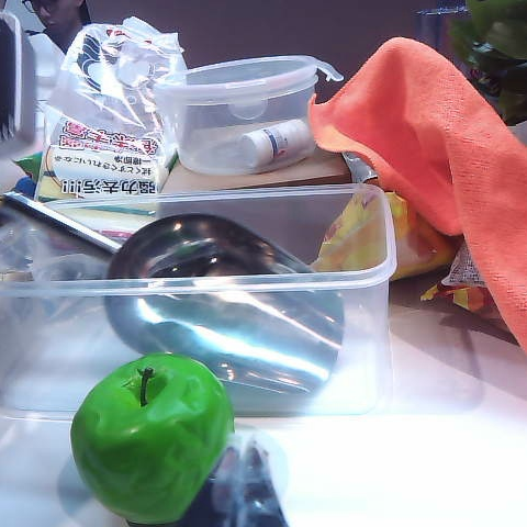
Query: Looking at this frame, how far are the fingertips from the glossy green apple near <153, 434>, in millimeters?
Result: 147
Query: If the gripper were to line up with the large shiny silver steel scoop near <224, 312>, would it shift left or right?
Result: left
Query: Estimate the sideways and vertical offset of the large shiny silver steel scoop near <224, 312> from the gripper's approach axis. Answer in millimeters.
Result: left by 29 / down by 92
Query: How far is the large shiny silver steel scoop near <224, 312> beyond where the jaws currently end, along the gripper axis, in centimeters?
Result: 16.6
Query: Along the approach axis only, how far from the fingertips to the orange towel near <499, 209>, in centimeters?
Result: 22.0
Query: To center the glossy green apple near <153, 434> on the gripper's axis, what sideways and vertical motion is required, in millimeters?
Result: left by 53 / down by 104
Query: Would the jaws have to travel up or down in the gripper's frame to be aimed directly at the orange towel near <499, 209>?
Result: down
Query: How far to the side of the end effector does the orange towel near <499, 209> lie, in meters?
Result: right by 0.136
